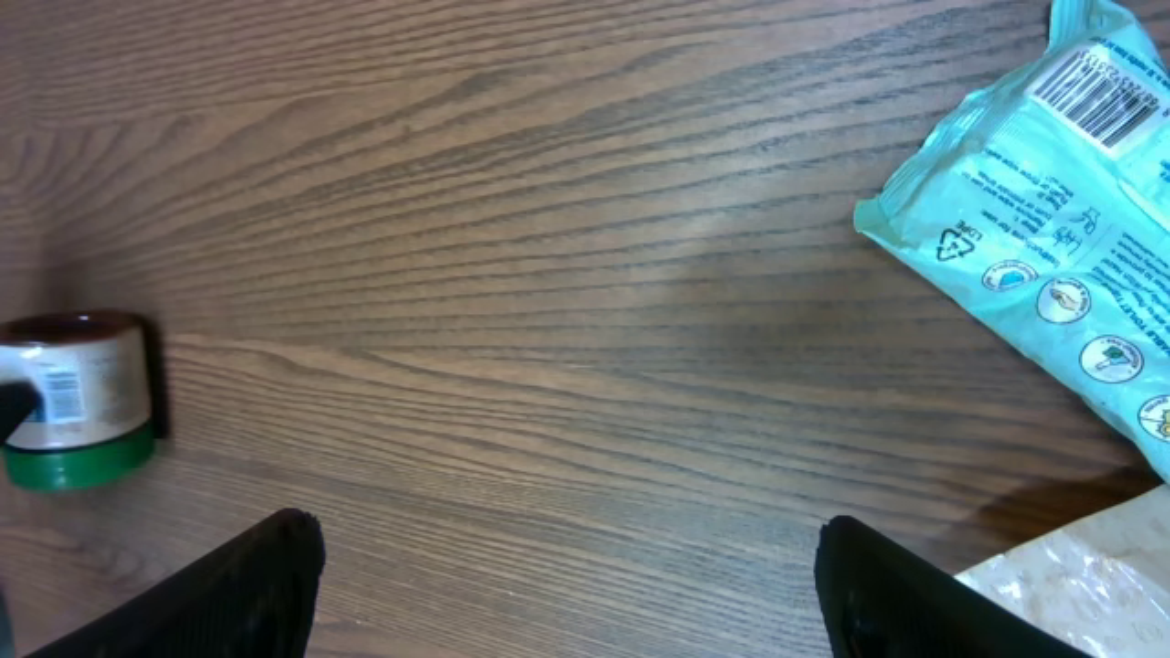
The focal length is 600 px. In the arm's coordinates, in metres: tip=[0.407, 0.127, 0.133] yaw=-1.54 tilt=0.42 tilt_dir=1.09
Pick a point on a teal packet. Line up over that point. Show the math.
Teal packet: at (1021, 212)
Going straight down, the gripper lands at: (718, 344)
Offset right in the picture ≈ 0.082 m
Offset up in the picture ≈ 0.051 m
Picture right, in the arm's axes = (cos(yaw), sin(yaw)) = (cos(-1.54), sin(-1.54)) = (0.031, -1.000)
Picture up, in the arm's axes = (-sin(yaw), cos(yaw)) = (1.000, 0.031)
Move = offset right × picture right + offset up × picture up = 0.082 × (0.031, -1.000) + 0.051 × (1.000, 0.031) = (0.054, -0.080) m
Goal = tip + move = (0.407, 0.127) + (0.054, -0.080) = (0.461, 0.047) m
Distance to move = √(0.054² + (-0.080)²) = 0.097 m
Lined up to begin with (within 0.02 m)? 0.097 ≥ 0.02, so no
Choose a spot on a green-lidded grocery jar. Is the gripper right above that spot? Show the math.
Green-lidded grocery jar: at (79, 445)
Going straight down, the gripper lands at: (718, 344)
Offset right in the picture ≈ -0.325 m
Offset up in the picture ≈ -0.079 m
Picture right, in the arm's axes = (cos(yaw), sin(yaw)) = (cos(-1.54), sin(-1.54)) = (0.031, -1.000)
Picture up, in the arm's axes = (-sin(yaw), cos(yaw)) = (1.000, 0.031)
Move = offset right × picture right + offset up × picture up = -0.325 × (0.031, -1.000) + (-0.079) × (1.000, 0.031) = (-0.089, 0.323) m
Goal = tip + move = (0.407, 0.127) + (-0.089, 0.323) = (0.318, 0.450) m
Distance to move = √((-0.089)² + 0.323²) = 0.335 m
Lined up (within 0.02 m)? 0.335 ≥ 0.02, so no
